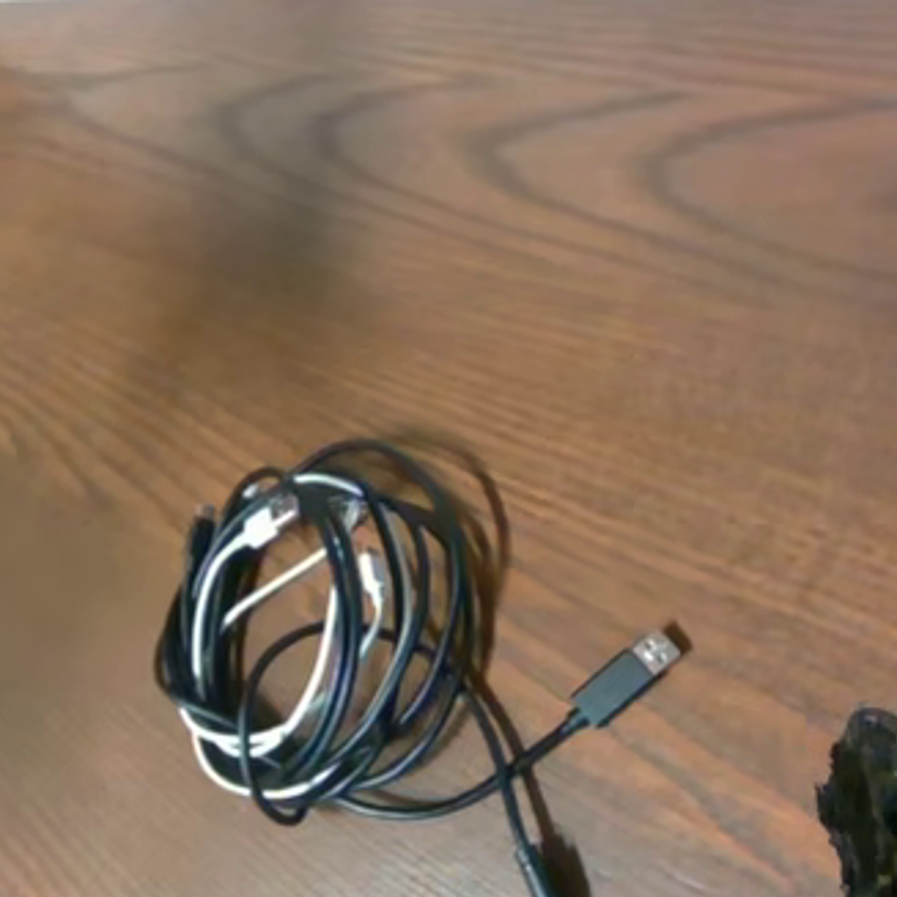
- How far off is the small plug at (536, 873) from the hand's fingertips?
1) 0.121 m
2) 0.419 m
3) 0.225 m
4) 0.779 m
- 3
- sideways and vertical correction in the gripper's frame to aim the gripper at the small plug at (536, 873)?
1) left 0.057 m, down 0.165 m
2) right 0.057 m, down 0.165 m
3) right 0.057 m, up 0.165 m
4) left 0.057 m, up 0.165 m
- 2
